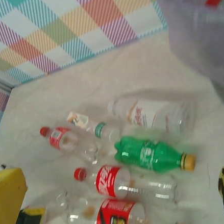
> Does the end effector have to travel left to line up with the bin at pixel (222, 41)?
No
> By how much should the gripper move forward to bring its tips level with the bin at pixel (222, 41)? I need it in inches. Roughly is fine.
4
